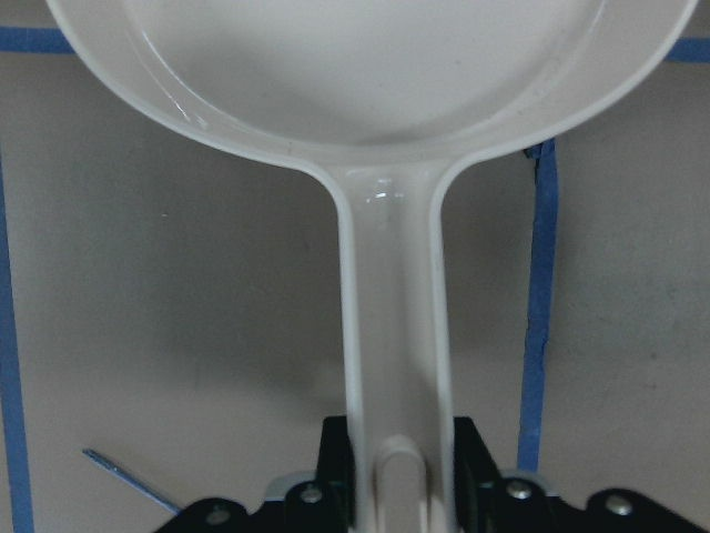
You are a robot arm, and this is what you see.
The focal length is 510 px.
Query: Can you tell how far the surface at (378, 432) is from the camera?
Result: around 14.4 centimeters
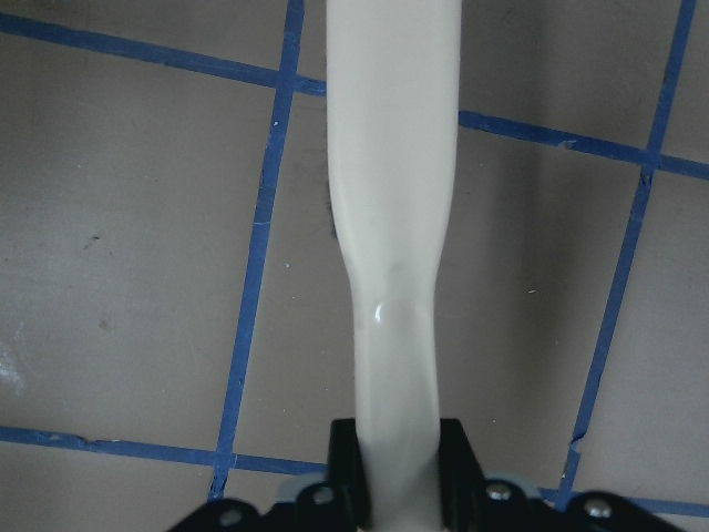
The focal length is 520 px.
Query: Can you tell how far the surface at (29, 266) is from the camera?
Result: around 30.2 centimeters
